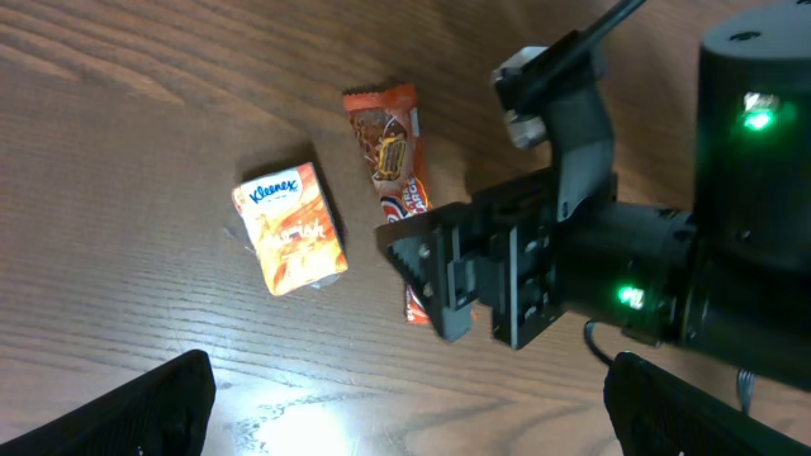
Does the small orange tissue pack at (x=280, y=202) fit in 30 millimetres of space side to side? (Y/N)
N
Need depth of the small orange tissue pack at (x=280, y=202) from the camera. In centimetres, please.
Roughly 25.6 centimetres from the viewpoint.
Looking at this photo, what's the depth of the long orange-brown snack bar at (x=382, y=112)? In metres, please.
The depth is 0.279 metres.
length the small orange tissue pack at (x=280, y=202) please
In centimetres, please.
I'd guess 7.3 centimetres.
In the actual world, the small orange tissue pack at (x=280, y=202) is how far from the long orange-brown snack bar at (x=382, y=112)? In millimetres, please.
approx 91 millimetres
